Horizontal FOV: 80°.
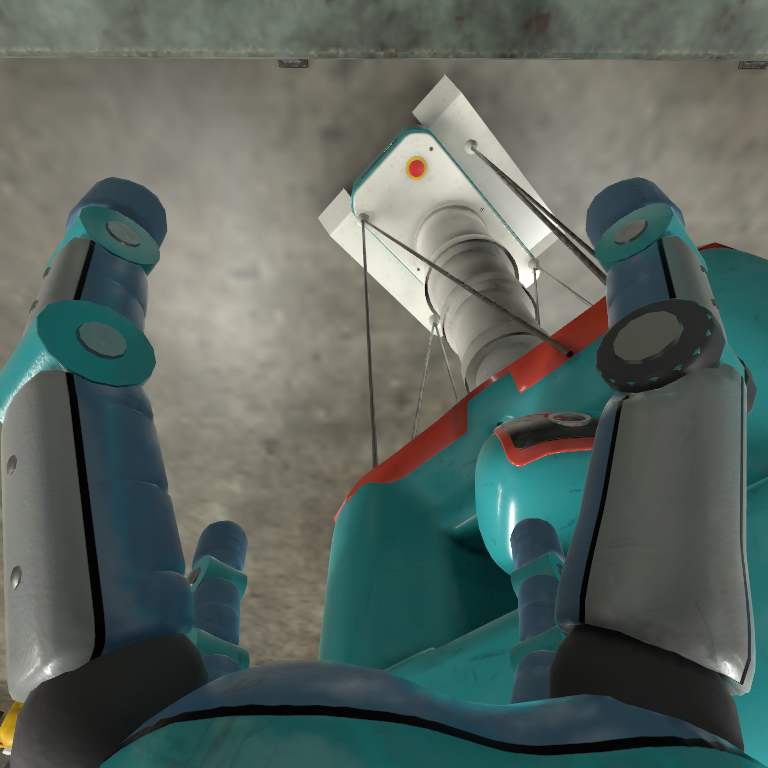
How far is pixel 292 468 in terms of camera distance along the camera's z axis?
5.876ft

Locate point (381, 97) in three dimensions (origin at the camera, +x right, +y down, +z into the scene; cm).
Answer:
(-0.6, -70.4, 111.7)

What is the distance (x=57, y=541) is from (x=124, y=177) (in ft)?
4.763

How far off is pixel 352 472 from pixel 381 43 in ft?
5.102

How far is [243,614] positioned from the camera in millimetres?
2347

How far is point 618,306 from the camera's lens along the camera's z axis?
0.071 metres

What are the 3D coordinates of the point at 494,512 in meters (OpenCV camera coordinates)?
(0.064, 0.074, 0.261)

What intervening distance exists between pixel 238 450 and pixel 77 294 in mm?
1770

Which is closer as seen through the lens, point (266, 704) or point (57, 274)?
point (266, 704)

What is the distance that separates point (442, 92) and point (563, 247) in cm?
55.8

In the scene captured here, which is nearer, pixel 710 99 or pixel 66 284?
pixel 66 284

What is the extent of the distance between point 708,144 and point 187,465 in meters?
1.959

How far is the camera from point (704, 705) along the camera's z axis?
38 mm

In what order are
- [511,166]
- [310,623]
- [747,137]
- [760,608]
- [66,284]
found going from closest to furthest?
[66,284] < [760,608] < [511,166] < [747,137] < [310,623]

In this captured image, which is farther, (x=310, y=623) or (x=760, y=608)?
(x=310, y=623)

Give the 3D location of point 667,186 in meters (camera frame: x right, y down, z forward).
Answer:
(0.773, -0.538, 1.239)

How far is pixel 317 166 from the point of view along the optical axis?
1.200m

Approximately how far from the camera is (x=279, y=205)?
4.107 feet

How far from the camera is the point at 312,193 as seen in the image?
4.055 feet

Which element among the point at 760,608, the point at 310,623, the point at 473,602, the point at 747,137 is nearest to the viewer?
the point at 760,608

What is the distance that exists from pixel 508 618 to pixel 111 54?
21.41 inches

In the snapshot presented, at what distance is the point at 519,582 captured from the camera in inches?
5.29

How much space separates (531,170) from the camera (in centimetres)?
121.2
